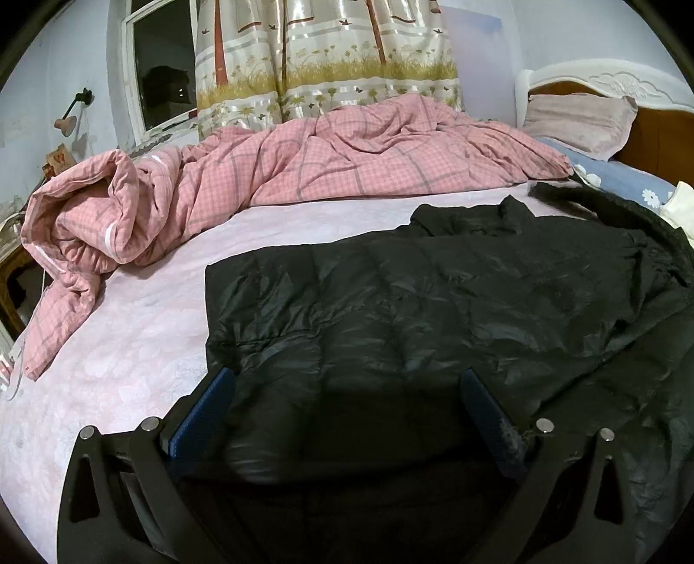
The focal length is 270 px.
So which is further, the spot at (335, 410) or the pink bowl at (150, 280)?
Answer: Not visible
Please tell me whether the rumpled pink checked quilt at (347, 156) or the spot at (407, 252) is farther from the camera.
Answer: rumpled pink checked quilt at (347, 156)
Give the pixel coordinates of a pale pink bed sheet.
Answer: (130, 347)
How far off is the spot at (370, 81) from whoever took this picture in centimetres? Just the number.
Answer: 84.5
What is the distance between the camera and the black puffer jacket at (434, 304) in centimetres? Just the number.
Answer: 18.0
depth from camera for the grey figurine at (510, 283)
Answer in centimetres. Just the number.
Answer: No grey figurine in this image
